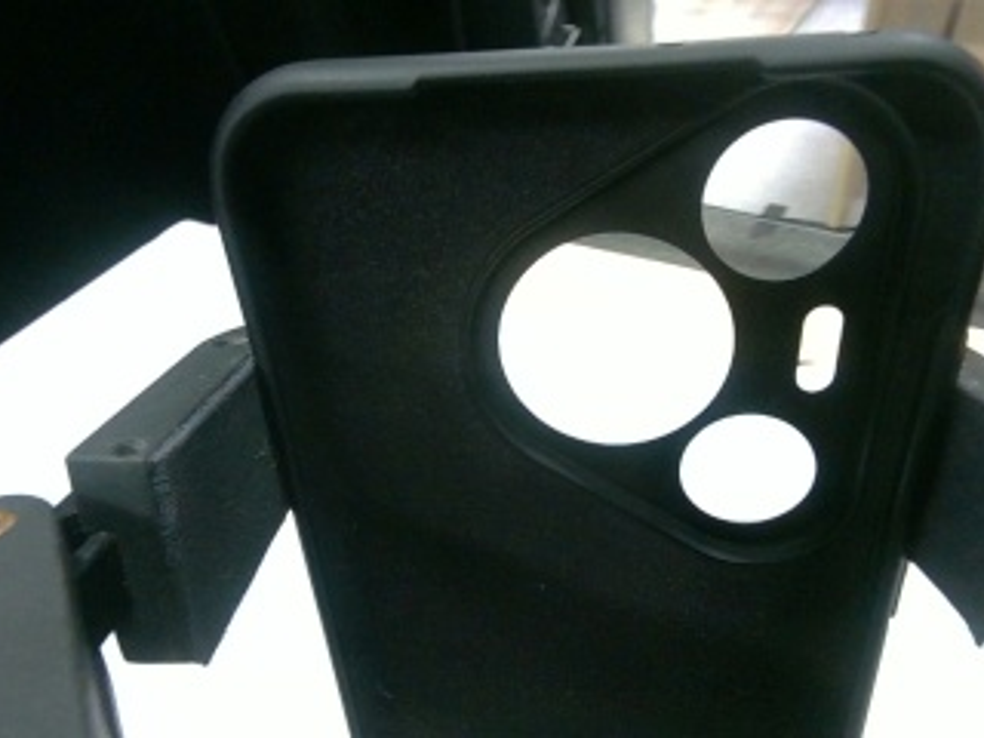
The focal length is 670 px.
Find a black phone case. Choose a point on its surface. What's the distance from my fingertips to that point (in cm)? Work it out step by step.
Where the fingertips would meet: at (574, 407), depth ≈ 11.2 cm
Black phone case: at (515, 142), depth ≈ 6.8 cm
Ahead = object depth - fingertip depth = 6.8 - 11.2 = -4.4 cm
Right of the fingertips ≈ -0.9 cm
Down from the fingertips ≈ -3.0 cm
Total distance = √(ahead² + right² + down²) = √((-4.4)² + (-0.9)² + (-3.0)²) = 5.4 cm
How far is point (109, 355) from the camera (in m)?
0.49
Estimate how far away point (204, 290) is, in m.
0.53
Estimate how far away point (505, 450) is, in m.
0.08
